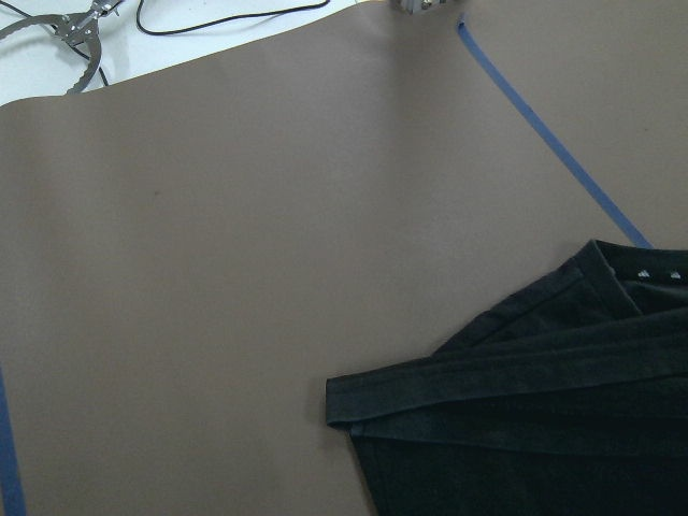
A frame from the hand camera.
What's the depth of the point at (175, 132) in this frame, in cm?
37.0 centimetres.
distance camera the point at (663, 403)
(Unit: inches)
10.8 inches.
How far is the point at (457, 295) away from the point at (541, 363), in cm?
6.2 centimetres.
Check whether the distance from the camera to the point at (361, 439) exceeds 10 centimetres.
Yes.
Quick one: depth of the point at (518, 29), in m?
0.429 metres.
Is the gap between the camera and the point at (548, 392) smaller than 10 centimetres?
No.
